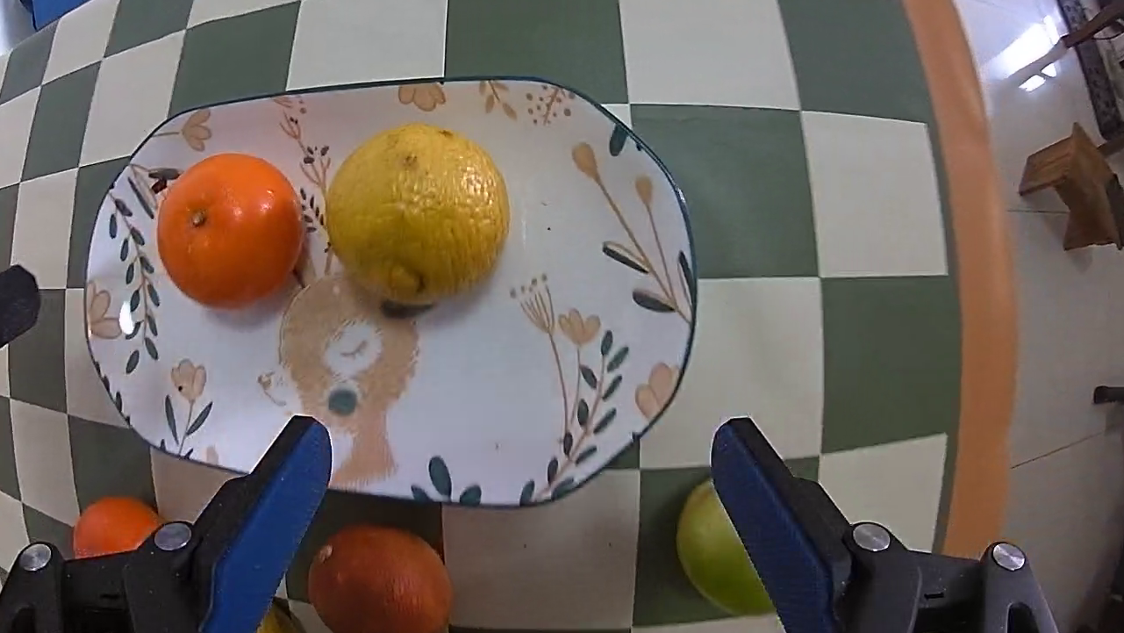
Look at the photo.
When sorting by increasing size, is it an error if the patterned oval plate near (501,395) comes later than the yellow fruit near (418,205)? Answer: No
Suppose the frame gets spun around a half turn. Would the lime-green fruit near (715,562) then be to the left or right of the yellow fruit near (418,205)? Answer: Left
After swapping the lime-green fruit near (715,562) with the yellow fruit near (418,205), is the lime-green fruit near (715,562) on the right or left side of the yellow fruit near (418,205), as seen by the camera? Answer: Left
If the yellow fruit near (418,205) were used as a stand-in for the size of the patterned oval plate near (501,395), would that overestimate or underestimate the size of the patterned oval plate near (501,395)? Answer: Underestimate
